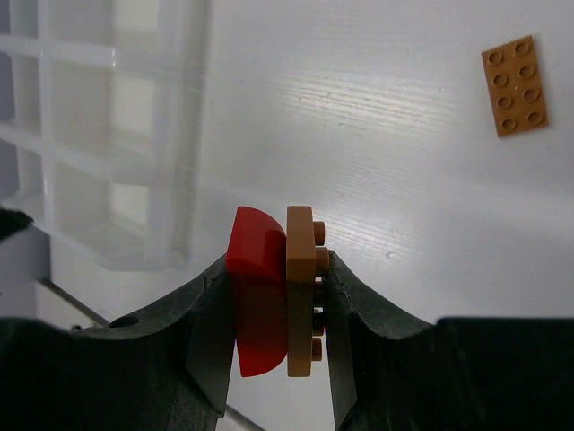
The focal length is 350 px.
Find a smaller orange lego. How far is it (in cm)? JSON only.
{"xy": [511, 63], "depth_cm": 24.7}
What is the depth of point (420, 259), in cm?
31.0
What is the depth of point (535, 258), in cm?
26.6
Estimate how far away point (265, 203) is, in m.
0.386
